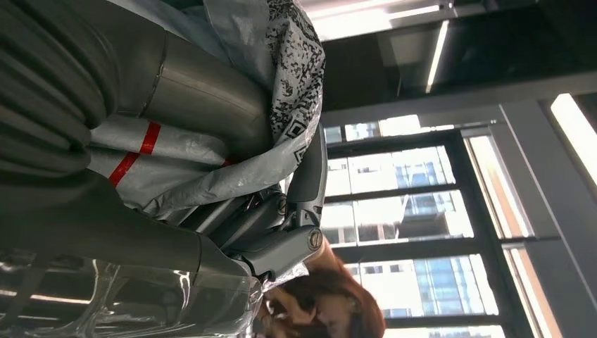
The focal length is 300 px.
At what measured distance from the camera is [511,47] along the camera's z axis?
399 millimetres

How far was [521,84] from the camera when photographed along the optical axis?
0.376m

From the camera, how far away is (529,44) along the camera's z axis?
1.300 ft

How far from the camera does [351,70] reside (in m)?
0.437

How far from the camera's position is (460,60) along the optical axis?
406mm

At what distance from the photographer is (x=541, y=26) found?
404 millimetres

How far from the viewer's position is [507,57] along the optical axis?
394 millimetres

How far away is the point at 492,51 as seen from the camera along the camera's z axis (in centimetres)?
40.3
